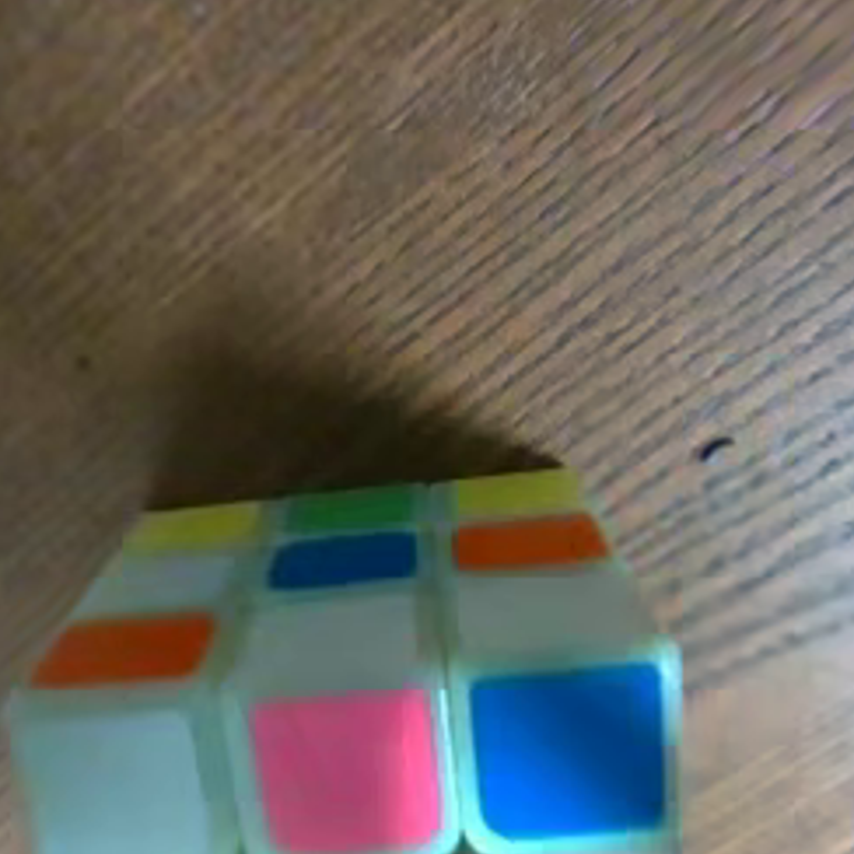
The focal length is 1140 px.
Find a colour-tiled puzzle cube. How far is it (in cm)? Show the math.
Position in the image: (341, 715)
Opposite edges: (31, 827), (678, 816)
Size in pixels = √((678 - 31)² + (827 - 816)²) = 647 px
Actual size ≈ 5.5 cm
Distance = focal length · actual size / size in pixels = 1140 · 5.5 / 647 = 9.7 cm
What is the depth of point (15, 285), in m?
0.140
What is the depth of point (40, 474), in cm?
14.7
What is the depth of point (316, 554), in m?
0.124
